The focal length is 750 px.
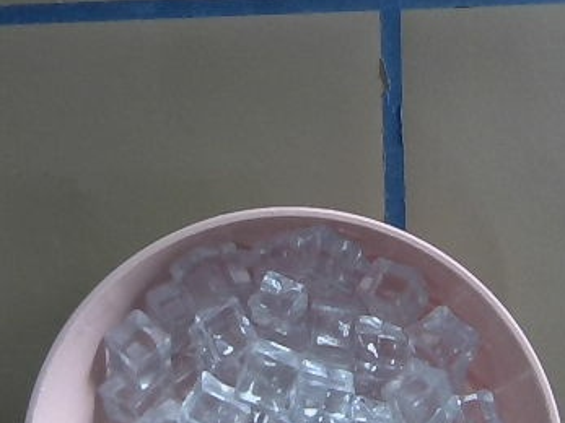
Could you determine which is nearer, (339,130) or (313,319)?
(313,319)

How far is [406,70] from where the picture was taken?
1.204ft

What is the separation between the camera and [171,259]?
0.311m

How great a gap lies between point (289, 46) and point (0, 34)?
0.475 ft

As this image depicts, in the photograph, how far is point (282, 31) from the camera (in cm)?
37.0

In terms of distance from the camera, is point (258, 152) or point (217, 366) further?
point (258, 152)

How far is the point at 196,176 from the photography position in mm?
377

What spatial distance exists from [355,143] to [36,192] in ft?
0.531

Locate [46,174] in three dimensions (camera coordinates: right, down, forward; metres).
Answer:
(-0.118, -0.019, 0.383)

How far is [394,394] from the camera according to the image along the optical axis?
319 mm

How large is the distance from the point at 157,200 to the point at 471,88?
0.166 m

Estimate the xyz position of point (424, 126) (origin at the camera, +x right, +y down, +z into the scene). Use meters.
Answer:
(0.070, -0.042, 0.368)

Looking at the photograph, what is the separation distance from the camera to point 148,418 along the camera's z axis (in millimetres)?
330

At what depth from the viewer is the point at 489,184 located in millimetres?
367

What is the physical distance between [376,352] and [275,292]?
0.167 feet

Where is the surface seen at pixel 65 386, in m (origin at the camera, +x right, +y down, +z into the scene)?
(-0.086, 0.070, 0.307)

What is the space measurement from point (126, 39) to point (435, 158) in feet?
0.540

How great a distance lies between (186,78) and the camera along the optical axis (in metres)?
0.375

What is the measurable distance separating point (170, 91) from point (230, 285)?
112 millimetres

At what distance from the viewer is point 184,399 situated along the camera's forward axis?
1.076 ft

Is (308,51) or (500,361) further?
(308,51)
